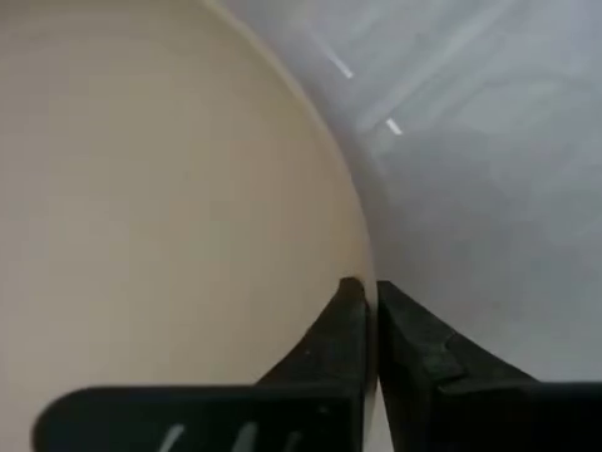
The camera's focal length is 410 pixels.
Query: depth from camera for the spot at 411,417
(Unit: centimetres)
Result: 6.7
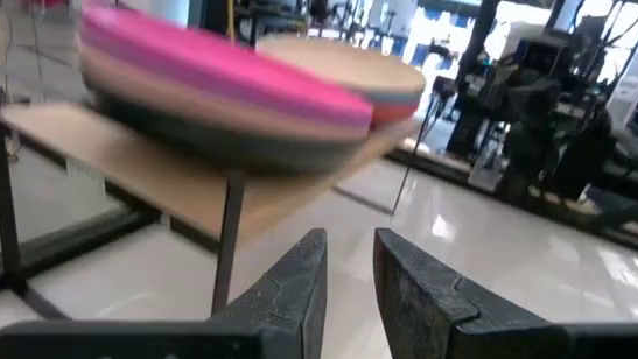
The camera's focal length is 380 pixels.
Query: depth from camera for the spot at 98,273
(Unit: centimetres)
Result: 34.8
